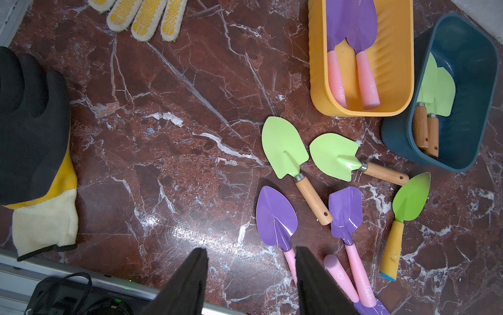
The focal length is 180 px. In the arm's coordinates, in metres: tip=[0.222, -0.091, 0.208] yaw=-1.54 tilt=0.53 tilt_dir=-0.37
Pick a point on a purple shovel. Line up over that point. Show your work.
Purple shovel: at (276, 217)
Spot straight below the gripper: (223, 191)
Gap right in the picture ≈ 0.090 m
Gap up in the picture ≈ -0.045 m
Picture right, in the arm's axes = (cos(yaw), sin(yaw)) = (cos(-1.54), sin(-1.54)) = (0.031, -1.000)
Picture up, in the arm's axes = (-sin(yaw), cos(yaw)) = (1.000, 0.031)
Move = gap right × picture right + gap up × picture up = 0.090 × (0.031, -1.000) + (-0.045) × (1.000, 0.031) = (-0.042, -0.091) m
New position = tip + move = (0.222, -0.091) + (-0.042, -0.091) = (0.180, -0.182) m
Distance to move = √((-0.042)² + (-0.091)²) = 0.100 m
Lined up before the move (within 0.02 m)? 0.100 ≥ 0.02, so no
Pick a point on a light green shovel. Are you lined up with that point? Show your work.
Light green shovel: at (285, 151)
Spot straight below the gripper: (223, 191)
Gap right in the picture ≈ 0.108 m
Gap up in the picture ≈ 0.061 m
Picture right, in the arm's axes = (cos(yaw), sin(yaw)) = (cos(-1.54), sin(-1.54)) = (0.031, -1.000)
Picture up, in the arm's axes = (-sin(yaw), cos(yaw)) = (1.000, 0.031)
Move = gap right × picture right + gap up × picture up = 0.108 × (0.031, -1.000) + 0.061 × (1.000, 0.031) = (0.064, -0.106) m
New position = tip + move = (0.222, -0.091) + (0.064, -0.106) = (0.286, -0.197) m
Distance to move = √(0.064² + (-0.106)²) = 0.124 m
Lined up (within 0.02 m)? 0.124 ≥ 0.02, so no
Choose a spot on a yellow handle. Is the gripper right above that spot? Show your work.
Yellow handle: at (388, 270)
Spot straight below the gripper: (223, 191)
Gap right in the picture ≈ 0.289 m
Gap up in the picture ≈ -0.139 m
Picture right, in the arm's axes = (cos(yaw), sin(yaw)) = (cos(-1.54), sin(-1.54)) = (0.031, -1.000)
Picture up, in the arm's axes = (-sin(yaw), cos(yaw)) = (1.000, 0.031)
Move = gap right × picture right + gap up × picture up = 0.289 × (0.031, -1.000) + (-0.139) × (1.000, 0.031) = (-0.130, -0.293) m
New position = tip + move = (0.222, -0.091) + (-0.130, -0.293) = (0.092, -0.384) m
Distance to move = √((-0.130)² + (-0.293)²) = 0.321 m
Lined up (within 0.02 m)? 0.321 ≥ 0.02, so no
